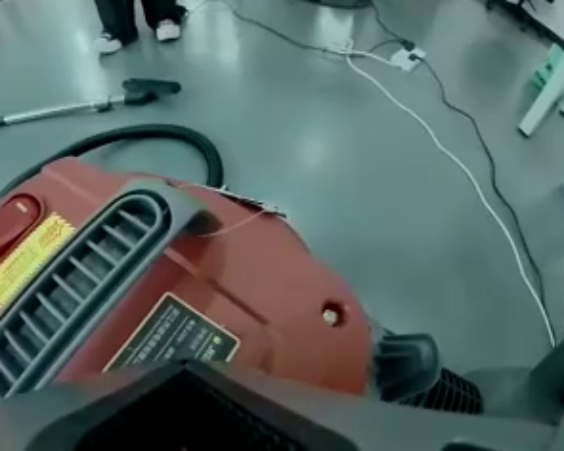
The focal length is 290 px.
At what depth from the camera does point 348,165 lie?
0.83 meters

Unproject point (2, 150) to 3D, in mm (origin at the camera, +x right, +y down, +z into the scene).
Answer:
(-863, -253, 622)

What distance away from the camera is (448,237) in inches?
30.25

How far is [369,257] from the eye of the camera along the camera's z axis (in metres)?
0.69

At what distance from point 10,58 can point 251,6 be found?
4.623 feet

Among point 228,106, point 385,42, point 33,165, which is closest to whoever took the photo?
point 33,165

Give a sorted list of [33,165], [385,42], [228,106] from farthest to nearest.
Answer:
[385,42] → [228,106] → [33,165]

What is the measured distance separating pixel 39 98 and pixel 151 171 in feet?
2.26

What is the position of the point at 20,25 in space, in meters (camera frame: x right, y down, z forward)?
(-1.748, -1.510, 1.257)

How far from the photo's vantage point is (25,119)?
27.40 inches

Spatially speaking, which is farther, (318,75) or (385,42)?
(385,42)

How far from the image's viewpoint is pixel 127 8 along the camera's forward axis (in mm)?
980

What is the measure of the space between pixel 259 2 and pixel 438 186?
1.45 metres

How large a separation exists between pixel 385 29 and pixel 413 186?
3.793 feet

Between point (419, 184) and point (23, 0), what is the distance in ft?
11.94

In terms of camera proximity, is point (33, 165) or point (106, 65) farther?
point (106, 65)

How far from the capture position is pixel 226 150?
0.79 m

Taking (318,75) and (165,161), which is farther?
(318,75)

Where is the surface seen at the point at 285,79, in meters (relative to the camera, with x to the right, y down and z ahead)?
(0.036, -0.534, 1.027)

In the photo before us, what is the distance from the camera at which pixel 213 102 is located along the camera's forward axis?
895 millimetres

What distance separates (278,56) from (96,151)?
2.723 ft

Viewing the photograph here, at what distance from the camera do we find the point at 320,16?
1451 millimetres

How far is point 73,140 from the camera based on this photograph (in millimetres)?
695
